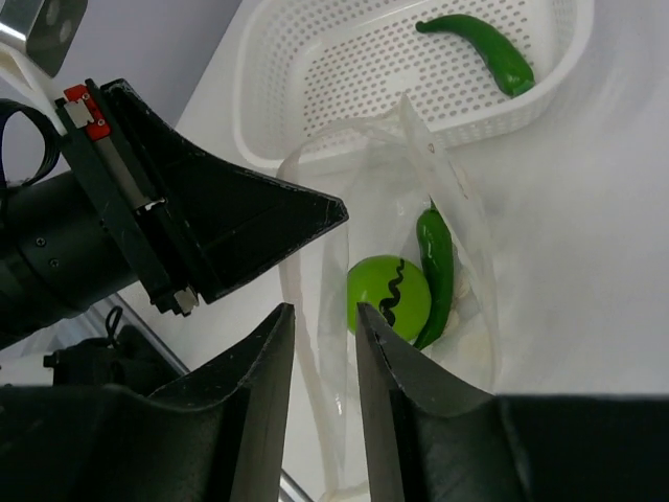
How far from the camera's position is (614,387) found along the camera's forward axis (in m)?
0.321

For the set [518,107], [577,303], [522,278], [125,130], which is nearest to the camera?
[125,130]

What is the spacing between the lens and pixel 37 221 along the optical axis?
0.155 metres

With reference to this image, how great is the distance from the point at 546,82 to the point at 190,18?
0.609 m

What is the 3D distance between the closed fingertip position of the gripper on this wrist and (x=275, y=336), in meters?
0.044

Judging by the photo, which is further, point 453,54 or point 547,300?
point 453,54

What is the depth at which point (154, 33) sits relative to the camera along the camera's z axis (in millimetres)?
652

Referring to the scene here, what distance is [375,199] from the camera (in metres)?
0.458

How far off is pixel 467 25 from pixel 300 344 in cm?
38.3

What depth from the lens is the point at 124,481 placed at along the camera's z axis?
0.033 m

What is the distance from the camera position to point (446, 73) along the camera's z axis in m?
0.445

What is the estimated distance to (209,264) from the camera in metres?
0.177

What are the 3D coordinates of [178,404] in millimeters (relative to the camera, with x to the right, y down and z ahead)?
(-24, 23, 63)

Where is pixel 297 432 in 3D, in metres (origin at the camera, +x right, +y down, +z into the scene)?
(-0.040, 0.194, 0.446)

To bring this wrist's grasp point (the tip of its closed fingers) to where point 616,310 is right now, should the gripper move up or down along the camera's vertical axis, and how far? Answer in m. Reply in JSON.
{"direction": "down", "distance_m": 0.025}

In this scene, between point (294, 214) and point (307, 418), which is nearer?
point (294, 214)

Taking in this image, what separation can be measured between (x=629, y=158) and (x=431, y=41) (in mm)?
244

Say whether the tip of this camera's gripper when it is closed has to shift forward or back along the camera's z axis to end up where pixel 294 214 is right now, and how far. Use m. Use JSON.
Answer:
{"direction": "forward", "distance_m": 0.055}

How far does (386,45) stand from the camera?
1.611 ft

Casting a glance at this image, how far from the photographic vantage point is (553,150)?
0.381 m

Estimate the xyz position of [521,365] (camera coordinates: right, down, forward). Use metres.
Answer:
(0.163, 0.097, 0.356)

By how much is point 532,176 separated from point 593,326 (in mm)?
145

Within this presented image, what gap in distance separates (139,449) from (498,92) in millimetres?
458

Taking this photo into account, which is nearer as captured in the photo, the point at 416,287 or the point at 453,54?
the point at 416,287

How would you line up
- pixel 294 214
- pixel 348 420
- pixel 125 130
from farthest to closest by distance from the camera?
pixel 348 420 → pixel 294 214 → pixel 125 130

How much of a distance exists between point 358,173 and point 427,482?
0.438 meters

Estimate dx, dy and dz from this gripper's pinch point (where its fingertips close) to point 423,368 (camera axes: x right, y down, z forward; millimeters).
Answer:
(23, 4, -62)
